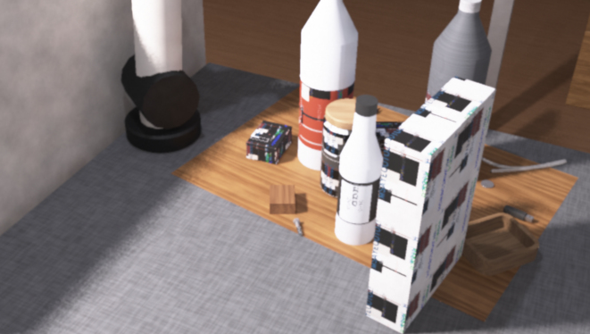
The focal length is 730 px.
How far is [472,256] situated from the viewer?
3.427 ft

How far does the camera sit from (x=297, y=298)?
99.1 cm

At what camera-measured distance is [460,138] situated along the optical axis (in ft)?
2.79

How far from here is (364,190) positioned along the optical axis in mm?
1024

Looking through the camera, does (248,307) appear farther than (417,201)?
Yes

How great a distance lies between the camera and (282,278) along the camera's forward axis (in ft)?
3.36

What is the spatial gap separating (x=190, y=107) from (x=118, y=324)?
0.43m

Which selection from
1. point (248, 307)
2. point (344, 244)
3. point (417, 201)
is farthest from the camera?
point (344, 244)

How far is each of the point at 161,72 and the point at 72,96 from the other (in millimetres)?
144

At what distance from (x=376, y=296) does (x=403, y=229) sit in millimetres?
127

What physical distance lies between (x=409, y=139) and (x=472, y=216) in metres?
0.39

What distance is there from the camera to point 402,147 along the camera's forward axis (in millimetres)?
797

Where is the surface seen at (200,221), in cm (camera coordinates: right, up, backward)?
(-14.5, -8.3, -112.1)

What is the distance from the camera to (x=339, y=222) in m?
1.08

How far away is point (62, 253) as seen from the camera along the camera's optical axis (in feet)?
3.47

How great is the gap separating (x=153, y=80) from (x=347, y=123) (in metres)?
0.34

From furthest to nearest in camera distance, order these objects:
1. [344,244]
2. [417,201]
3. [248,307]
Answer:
[344,244]
[248,307]
[417,201]

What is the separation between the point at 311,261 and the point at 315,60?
0.31 m

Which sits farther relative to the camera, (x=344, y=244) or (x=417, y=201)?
(x=344, y=244)

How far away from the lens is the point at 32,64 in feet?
3.53

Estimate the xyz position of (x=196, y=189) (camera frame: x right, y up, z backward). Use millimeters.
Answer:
(-159, -37, -1186)

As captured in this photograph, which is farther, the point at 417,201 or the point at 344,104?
the point at 344,104

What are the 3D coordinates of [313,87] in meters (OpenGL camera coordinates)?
(0.030, 0.126, -1.150)
